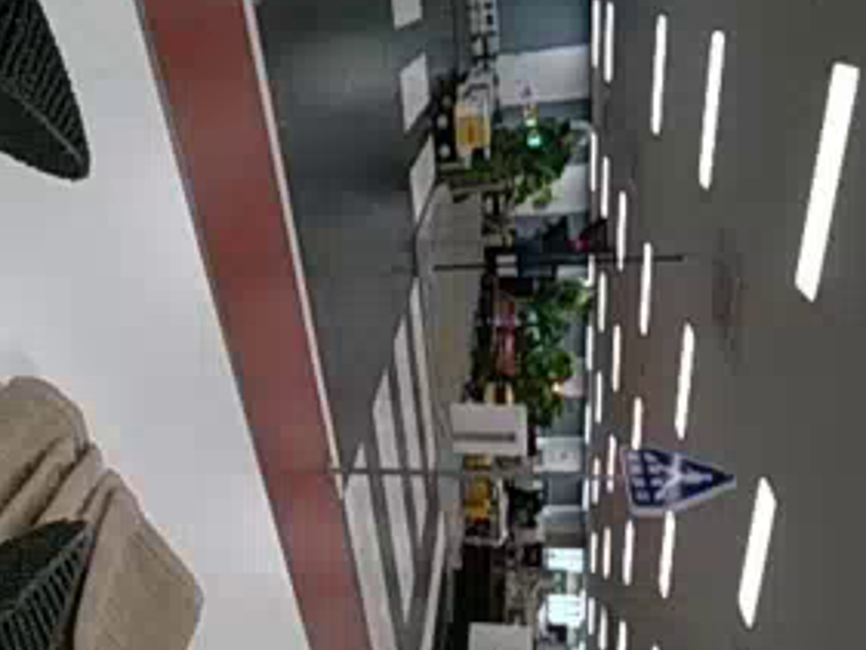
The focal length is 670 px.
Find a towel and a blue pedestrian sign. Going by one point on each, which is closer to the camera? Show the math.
Towel: pixel (16, 479), depth ≈ 33.4 cm
Blue pedestrian sign: pixel (673, 482), depth ≈ 317.2 cm
Compare the depths: 33.4 < 317.2
Answer: towel
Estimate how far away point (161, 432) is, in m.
0.510
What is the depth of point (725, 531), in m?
5.532
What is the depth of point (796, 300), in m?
4.165
